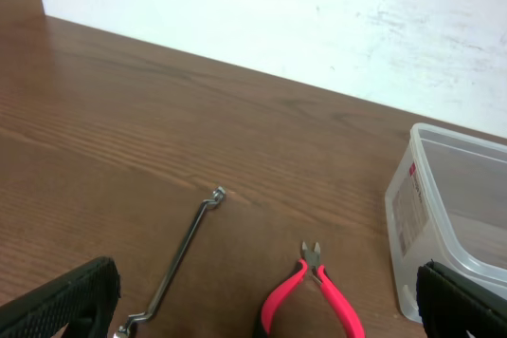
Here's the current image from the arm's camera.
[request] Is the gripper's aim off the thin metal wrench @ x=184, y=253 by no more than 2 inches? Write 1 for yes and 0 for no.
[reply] 0
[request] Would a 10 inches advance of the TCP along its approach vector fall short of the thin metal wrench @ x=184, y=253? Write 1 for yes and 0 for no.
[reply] 0
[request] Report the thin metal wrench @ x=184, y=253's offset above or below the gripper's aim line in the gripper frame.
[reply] 4.5 inches down
